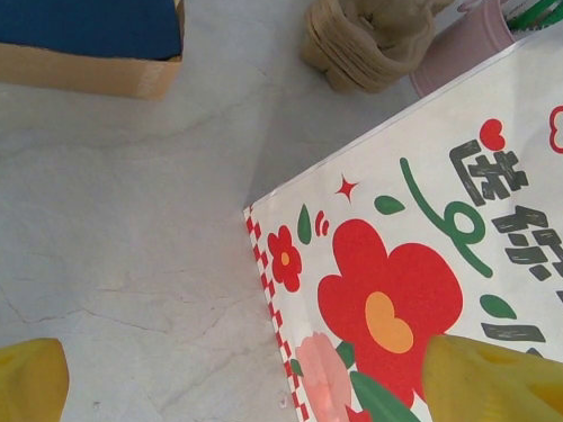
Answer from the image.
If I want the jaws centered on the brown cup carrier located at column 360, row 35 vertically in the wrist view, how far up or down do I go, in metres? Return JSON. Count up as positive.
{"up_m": 0.030}
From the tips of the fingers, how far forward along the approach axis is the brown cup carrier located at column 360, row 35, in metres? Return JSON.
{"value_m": 0.317}
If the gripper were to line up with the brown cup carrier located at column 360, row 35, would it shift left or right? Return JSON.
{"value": "right"}
